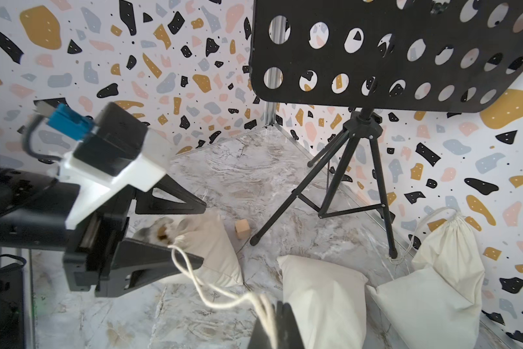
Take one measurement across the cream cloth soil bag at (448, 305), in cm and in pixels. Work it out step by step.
Real size ≈ 16.8 cm
Edge pixels: (402, 338), (482, 281)
Apparent size = √((482 − 402)² + (338 − 281)²) = 98 px
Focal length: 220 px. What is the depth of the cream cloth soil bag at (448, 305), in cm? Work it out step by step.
Depth = focal length × real size ÷ apparent size = 220 × 16.8 ÷ 98 = 37.7 cm
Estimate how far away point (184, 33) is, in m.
0.55
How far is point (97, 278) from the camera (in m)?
0.18
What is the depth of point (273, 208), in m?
0.58
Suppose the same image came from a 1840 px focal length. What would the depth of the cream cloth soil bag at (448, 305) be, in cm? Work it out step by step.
Depth = focal length × real size ÷ apparent size = 1840 × 16.8 ÷ 98 = 315.4 cm
